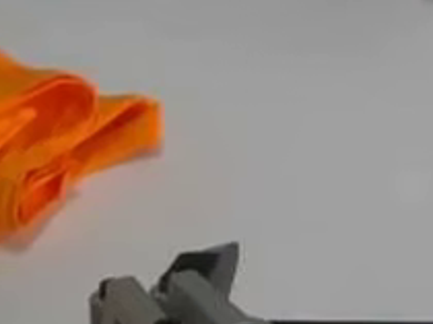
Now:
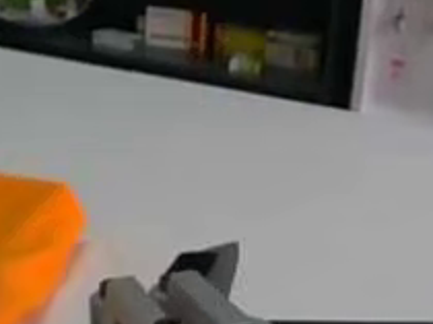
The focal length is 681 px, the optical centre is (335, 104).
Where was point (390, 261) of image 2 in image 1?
out of view
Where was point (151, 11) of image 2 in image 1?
out of view
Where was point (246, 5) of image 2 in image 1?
out of view
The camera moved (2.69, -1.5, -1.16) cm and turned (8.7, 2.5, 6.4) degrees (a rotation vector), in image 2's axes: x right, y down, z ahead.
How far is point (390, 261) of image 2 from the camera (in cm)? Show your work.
Same point in image 1: out of view, so can't triangulate
Estimated depth: about 47.0 cm
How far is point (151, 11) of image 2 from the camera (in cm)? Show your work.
Same point in image 1: out of view, so can't triangulate
Estimated depth: about 200.3 cm
